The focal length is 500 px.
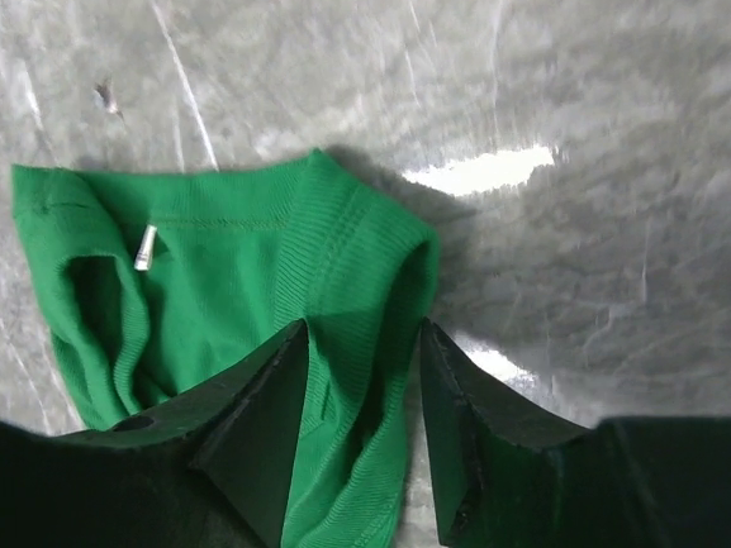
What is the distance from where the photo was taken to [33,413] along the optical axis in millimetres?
330

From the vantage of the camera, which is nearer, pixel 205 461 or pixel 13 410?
pixel 205 461

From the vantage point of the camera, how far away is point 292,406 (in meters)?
0.123

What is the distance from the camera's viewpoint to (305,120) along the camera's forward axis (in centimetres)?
16.6

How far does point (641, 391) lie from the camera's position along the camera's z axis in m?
0.133

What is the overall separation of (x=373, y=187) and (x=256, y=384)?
3.25 inches

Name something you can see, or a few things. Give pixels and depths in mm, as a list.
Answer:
- small white tag [146, 247]: 204 mm

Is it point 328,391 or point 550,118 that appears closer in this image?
point 550,118

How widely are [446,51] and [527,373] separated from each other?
0.316 feet

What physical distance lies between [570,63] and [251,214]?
0.113 meters

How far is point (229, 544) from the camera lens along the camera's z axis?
0.077 meters

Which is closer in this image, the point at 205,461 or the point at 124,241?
the point at 205,461

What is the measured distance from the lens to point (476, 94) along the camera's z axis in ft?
0.444

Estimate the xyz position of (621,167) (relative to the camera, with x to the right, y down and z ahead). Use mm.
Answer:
(64, -27, 122)

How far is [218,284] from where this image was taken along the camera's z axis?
19.0 cm

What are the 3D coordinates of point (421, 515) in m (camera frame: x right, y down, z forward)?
(0.021, 0.090, 0.184)

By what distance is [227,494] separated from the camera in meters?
0.075

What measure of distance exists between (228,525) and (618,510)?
0.062 meters
